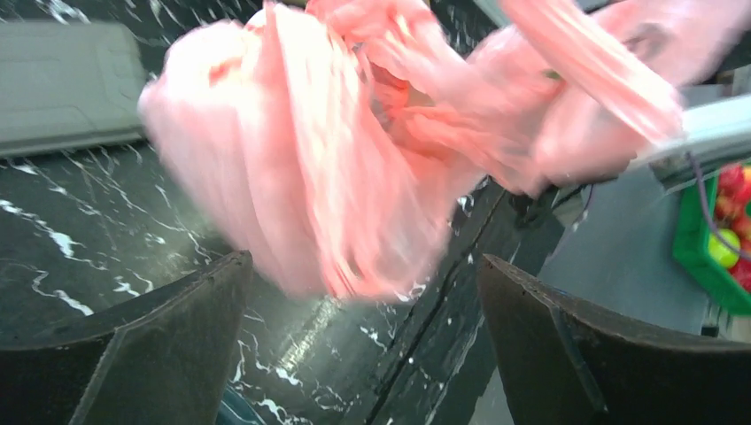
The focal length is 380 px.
Q1. how far is the gray case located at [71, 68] in front of gripper along the direction its pointing
(A) 178 millimetres
(B) 122 millimetres
(C) 260 millimetres
(D) 380 millimetres
A1. (C)

Q2. Figure out whether the gray case lies left or right of the hand.
(A) left
(B) right
A2. (A)

